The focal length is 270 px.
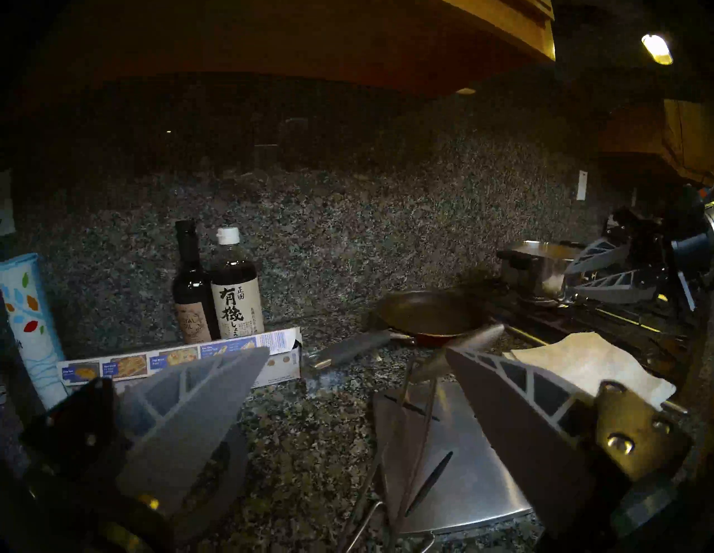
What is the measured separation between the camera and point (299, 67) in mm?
402

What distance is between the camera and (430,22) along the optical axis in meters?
0.284

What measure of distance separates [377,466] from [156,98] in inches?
22.69

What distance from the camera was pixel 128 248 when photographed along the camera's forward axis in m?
0.392

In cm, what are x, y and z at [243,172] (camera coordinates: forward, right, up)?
(44.1, -19.1, 17.9)

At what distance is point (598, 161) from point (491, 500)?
4.439 feet

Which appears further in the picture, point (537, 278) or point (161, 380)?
point (537, 278)

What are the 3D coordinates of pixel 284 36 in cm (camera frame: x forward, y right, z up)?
(30.9, -9.5, 31.9)

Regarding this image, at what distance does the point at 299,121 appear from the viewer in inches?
17.97

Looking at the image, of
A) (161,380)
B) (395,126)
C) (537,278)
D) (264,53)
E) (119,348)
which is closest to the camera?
(161,380)

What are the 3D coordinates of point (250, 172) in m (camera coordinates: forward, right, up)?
(0.447, -0.179, 0.179)

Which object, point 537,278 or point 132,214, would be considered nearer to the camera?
point 132,214

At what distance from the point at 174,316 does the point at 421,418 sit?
437 millimetres

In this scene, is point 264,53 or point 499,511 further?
point 264,53

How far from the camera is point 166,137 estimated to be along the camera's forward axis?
37.5 centimetres

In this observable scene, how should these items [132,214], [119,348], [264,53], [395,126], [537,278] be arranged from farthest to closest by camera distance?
[395,126] → [537,278] → [119,348] → [132,214] → [264,53]

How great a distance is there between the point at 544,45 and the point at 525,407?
0.482 metres

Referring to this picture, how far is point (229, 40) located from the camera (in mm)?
295

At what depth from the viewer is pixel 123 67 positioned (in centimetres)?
28.3

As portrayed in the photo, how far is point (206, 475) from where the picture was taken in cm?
22.4

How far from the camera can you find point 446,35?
1.033 ft

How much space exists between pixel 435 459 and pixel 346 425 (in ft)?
0.347

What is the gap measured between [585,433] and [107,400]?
0.367 feet
